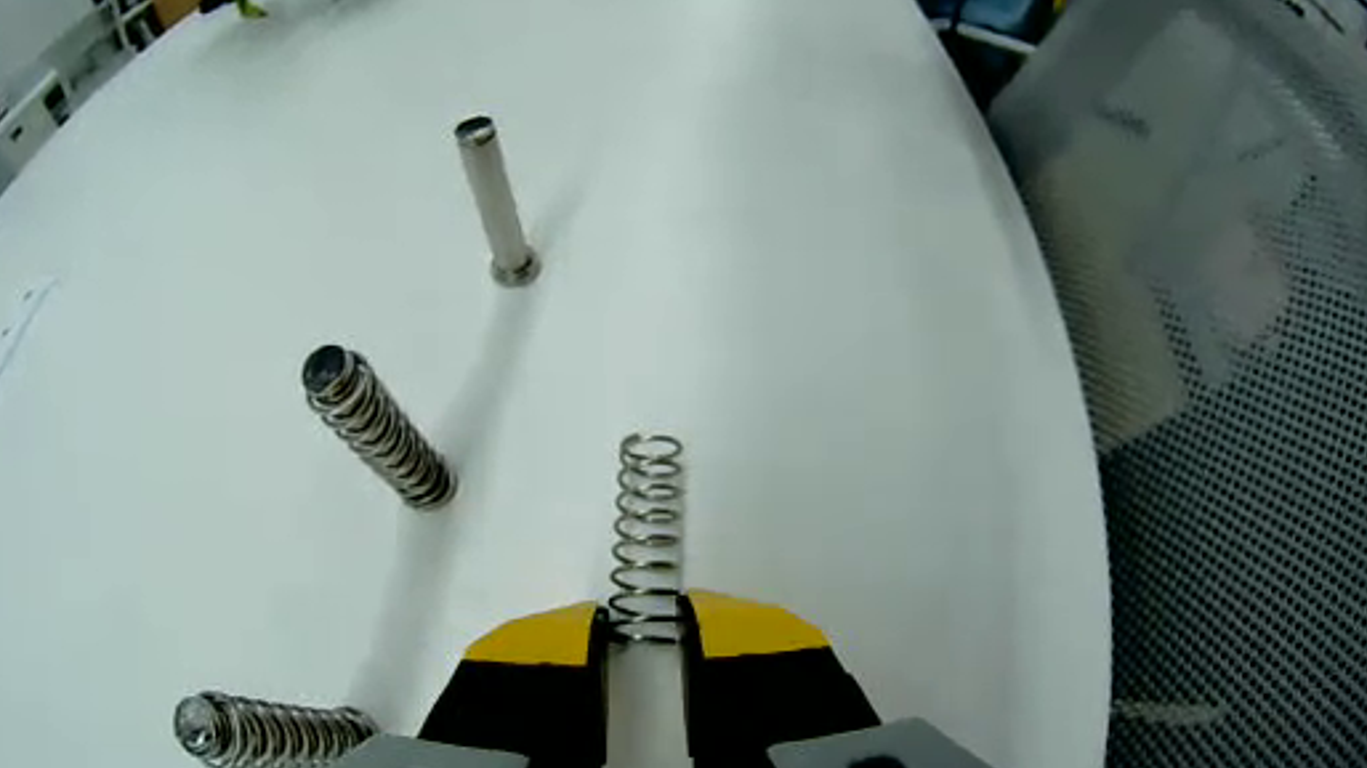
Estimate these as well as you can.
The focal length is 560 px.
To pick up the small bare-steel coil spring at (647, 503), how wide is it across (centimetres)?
1.7 cm
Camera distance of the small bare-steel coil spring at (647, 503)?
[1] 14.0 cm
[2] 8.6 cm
1
